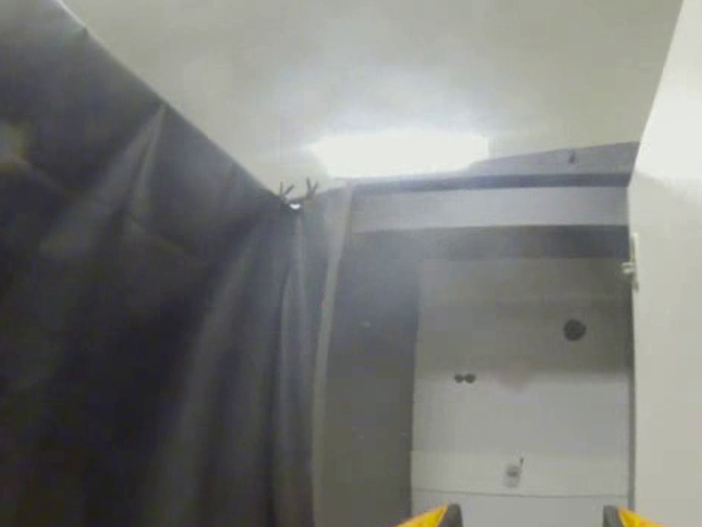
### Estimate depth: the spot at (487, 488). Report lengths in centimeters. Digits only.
65.1

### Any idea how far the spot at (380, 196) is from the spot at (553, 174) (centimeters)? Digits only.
21.4

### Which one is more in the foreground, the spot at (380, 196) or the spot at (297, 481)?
spot at (380, 196)

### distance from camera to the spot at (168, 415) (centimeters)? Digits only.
93.7

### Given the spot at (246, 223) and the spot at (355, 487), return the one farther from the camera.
spot at (246, 223)

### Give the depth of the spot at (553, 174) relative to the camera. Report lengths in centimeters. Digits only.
53.5

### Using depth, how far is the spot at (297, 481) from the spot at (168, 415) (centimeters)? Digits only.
33.0

